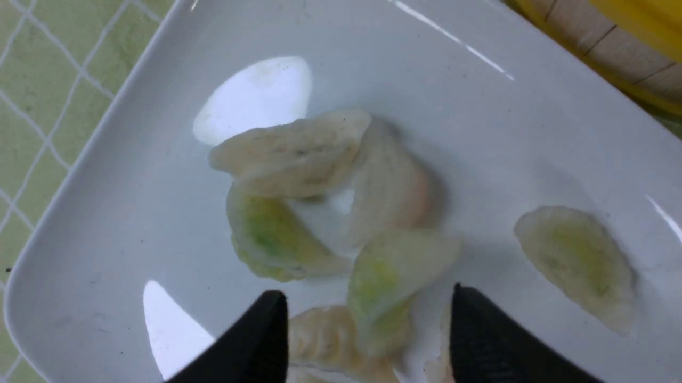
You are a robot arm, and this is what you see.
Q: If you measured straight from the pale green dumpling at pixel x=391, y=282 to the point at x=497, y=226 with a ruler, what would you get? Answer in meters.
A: 0.045 meters
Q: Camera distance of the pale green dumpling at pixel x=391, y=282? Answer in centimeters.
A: 18.2 centimeters
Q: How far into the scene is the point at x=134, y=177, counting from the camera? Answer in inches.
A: 8.5 inches
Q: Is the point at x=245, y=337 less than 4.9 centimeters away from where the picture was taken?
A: nope
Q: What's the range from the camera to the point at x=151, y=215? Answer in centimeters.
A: 21.6 centimeters
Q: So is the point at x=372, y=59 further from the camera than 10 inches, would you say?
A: nope
